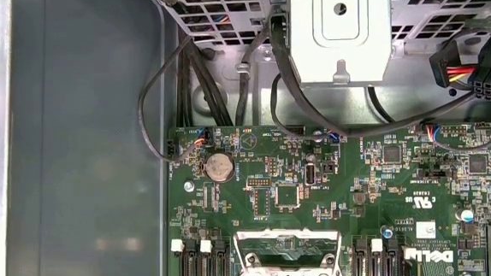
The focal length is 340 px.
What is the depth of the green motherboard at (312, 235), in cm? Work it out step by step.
Actual span ≈ 22.6 cm
Edges: (169, 230), (488, 242)
Apparent span = √((488 − 169)² + (242 − 230)²) = 319 px
Depth = focal length × actual span / apparent span = 340 × 22.6 / 319 = 24.1 cm
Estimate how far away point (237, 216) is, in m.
0.247
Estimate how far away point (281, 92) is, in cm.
26.1
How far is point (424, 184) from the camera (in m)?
0.236
